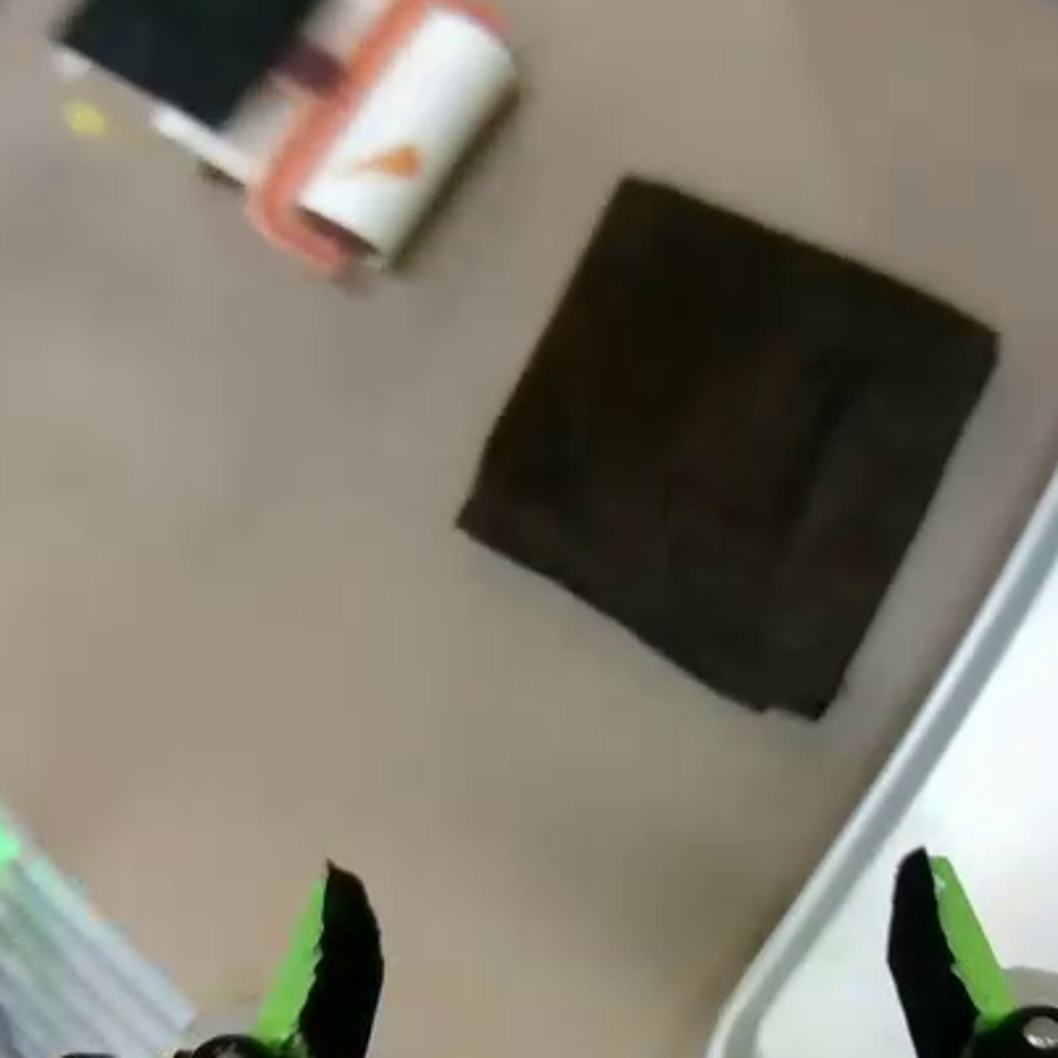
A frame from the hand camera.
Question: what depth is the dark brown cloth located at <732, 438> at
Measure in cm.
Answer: approx. 34.5 centimetres

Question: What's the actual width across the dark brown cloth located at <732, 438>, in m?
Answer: approx. 0.160 metres

